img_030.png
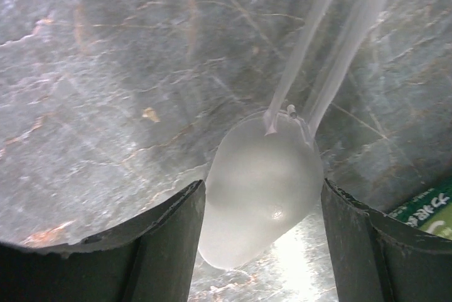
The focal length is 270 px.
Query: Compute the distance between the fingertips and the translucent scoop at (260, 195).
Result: It measures 0.011 metres.
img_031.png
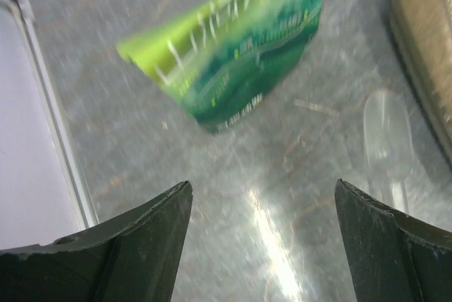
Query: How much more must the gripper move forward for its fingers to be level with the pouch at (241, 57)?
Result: Around 0.174 metres forward.
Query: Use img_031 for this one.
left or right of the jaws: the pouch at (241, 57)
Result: I'd say left.
